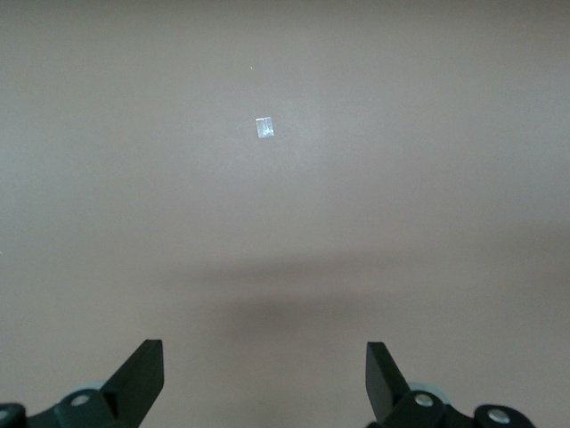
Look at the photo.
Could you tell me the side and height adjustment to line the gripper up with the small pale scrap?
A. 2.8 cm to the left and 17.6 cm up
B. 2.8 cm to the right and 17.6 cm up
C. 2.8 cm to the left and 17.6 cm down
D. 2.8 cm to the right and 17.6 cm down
A. 2.8 cm to the left and 17.6 cm up
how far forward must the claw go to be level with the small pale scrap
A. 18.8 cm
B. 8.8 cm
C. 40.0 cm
C. 40.0 cm
